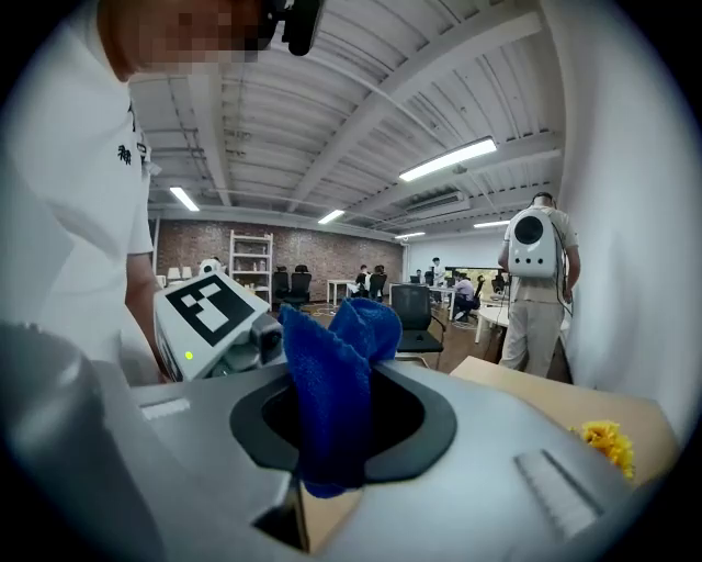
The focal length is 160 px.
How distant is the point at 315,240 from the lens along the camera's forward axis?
15.878 ft

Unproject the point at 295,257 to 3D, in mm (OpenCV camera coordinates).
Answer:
(-1538, -553, 4565)

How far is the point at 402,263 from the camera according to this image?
16.783 ft

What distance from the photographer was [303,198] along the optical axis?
3.269 m

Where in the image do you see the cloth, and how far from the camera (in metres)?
[330,396], 0.074 metres

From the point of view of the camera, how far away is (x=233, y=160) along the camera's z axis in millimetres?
2029

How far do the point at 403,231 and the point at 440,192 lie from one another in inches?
82.46

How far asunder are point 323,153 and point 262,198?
7.276ft

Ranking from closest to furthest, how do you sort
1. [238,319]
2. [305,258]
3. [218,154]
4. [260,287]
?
[238,319] → [218,154] → [260,287] → [305,258]

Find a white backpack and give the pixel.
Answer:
(533,257)

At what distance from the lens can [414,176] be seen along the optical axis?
178.0 centimetres

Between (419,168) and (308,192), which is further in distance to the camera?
(308,192)

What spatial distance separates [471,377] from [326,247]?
4828 millimetres

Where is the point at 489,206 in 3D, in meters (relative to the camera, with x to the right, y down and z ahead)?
(3.018, -1.508, 2.788)

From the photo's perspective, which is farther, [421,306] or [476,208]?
[476,208]

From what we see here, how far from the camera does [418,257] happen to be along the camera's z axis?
4.905m

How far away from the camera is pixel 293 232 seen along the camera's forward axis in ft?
14.773

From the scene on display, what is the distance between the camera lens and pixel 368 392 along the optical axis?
7.6cm

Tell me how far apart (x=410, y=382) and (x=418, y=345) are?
1611mm
